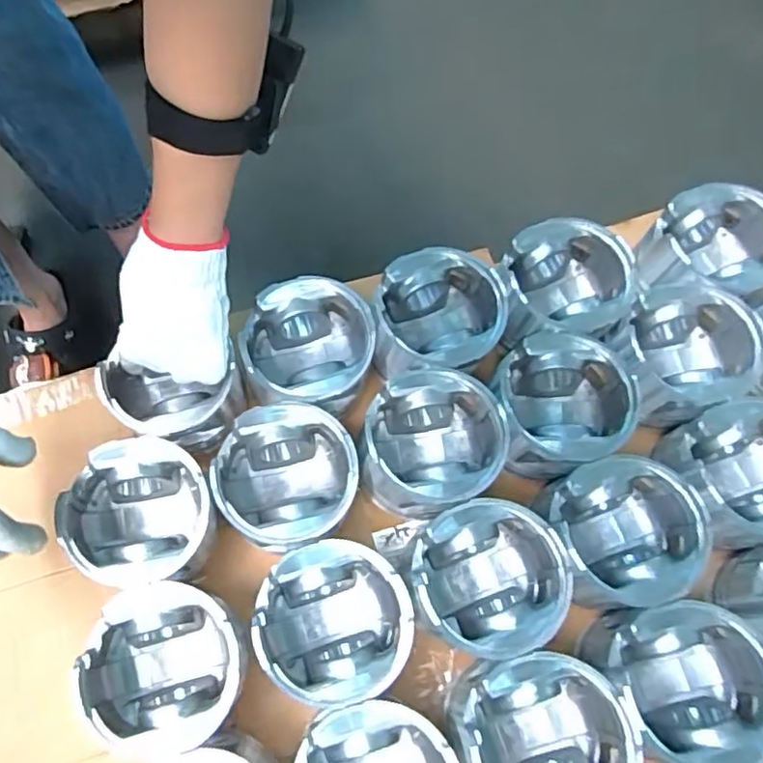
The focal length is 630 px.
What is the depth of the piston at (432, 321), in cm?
55.5
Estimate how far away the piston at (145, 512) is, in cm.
50.8
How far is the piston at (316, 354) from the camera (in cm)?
54.6
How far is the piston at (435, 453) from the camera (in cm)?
52.4
